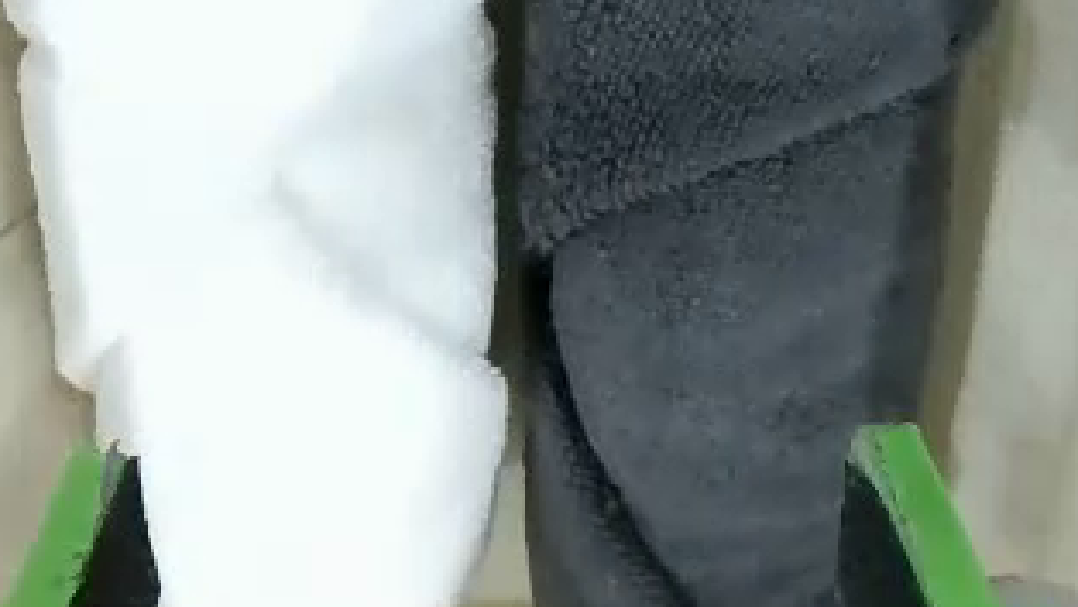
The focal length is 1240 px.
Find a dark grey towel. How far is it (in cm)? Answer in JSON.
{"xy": [736, 241], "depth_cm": 19.8}
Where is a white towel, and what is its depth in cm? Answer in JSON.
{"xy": [255, 279], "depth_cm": 19.0}
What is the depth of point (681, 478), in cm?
21.5
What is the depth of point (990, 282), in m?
0.246
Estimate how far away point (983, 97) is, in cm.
24.0
